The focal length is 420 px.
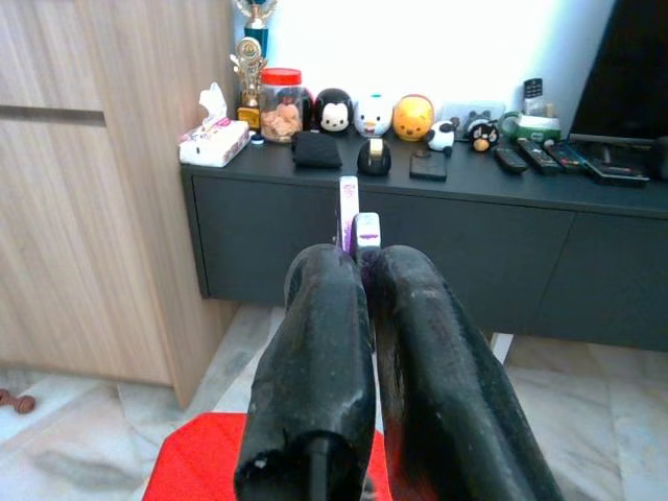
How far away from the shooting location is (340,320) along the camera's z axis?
6.2cm

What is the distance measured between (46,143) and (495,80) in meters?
0.965

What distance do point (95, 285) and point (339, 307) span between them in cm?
85.9

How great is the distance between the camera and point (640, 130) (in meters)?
0.902

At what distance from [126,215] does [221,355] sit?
537 mm

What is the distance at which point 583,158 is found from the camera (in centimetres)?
91.5

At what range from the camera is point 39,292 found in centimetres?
81.8

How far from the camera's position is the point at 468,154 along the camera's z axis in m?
0.945

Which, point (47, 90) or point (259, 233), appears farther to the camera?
point (259, 233)

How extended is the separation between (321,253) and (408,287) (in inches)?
0.81

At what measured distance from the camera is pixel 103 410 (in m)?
0.943

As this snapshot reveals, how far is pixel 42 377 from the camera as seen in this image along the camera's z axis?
3.307 feet

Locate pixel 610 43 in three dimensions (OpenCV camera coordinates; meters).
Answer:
(0.557, -0.404, 0.836)

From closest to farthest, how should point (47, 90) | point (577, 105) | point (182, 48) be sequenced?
point (47, 90), point (182, 48), point (577, 105)

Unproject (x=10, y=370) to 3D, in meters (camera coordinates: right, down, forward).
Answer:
(-0.803, 0.315, 1.023)

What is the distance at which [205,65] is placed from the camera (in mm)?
888

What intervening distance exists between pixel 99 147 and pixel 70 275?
29.3 centimetres

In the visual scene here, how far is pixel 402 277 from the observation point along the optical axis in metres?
0.077

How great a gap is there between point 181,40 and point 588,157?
88.7 cm

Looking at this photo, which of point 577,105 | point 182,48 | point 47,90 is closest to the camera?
point 47,90

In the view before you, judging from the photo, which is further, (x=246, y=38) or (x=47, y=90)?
(x=246, y=38)

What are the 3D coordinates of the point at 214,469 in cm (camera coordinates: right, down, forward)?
(-12.3, 23.2, 42.3)

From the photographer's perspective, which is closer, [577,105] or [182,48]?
[182,48]
